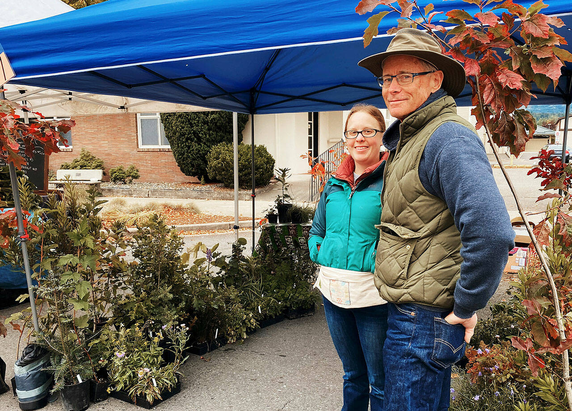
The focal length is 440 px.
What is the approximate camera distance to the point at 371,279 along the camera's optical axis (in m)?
1.92

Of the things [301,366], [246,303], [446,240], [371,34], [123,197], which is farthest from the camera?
[123,197]

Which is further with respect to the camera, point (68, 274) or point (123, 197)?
point (123, 197)

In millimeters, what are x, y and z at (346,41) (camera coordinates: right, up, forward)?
(307, 840, 2246)

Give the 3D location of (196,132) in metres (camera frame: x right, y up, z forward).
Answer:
(-3.11, 2.54, 15.37)

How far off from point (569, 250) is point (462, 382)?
1.12m

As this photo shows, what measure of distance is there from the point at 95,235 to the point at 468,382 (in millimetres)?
2672

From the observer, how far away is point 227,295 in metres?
3.82

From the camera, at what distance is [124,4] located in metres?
2.77

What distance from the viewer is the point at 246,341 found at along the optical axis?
13.0 ft

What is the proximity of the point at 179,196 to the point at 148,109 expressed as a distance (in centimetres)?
887

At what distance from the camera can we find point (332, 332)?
6.97 ft

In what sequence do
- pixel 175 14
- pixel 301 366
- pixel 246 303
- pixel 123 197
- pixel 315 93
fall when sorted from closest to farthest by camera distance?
pixel 175 14 < pixel 301 366 < pixel 246 303 < pixel 315 93 < pixel 123 197

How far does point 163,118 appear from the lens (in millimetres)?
15812

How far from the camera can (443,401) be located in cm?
171

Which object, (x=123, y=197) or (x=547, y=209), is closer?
(x=547, y=209)

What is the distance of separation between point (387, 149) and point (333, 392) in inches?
80.9

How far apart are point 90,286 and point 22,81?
147 centimetres

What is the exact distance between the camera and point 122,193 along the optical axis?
49.0ft

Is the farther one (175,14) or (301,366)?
(301,366)

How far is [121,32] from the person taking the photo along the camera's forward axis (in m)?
2.60

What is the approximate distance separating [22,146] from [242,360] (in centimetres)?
231

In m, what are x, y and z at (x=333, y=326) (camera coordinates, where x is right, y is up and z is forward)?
(0.23, -0.58, 2.11)
